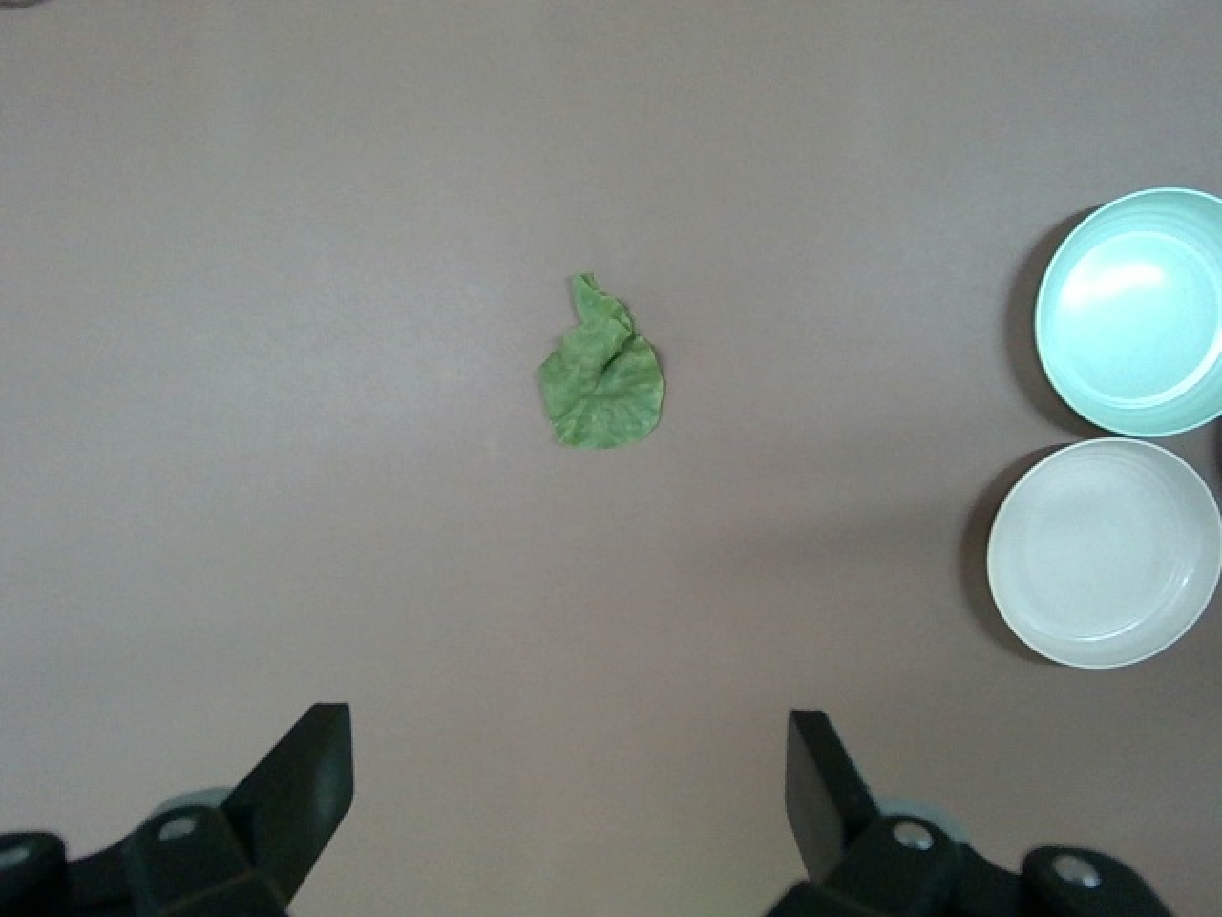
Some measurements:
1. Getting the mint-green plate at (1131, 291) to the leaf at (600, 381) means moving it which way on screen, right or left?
left
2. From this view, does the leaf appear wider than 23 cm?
no
